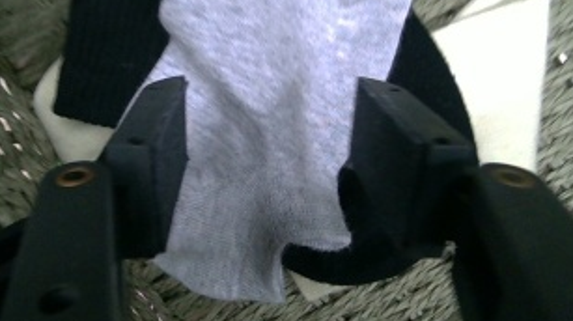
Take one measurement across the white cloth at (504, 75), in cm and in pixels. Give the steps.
Real span ≈ 3.1 cm
Edges: (453, 71), (542, 79)
Span in the image = sqrt((542 - 453)^2 + (79 - 71)^2) = 89 px
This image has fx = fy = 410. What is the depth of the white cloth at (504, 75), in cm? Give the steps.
Depth = focal length * real span / span in the image = 410 * 3.1 / 89 = 14.3 cm
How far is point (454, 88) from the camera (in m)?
0.14
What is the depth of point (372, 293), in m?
0.16
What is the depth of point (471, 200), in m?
0.07
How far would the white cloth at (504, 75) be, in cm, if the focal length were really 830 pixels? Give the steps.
Depth = focal length * real span / span in the image = 830 * 3.1 / 89 = 28.9 cm
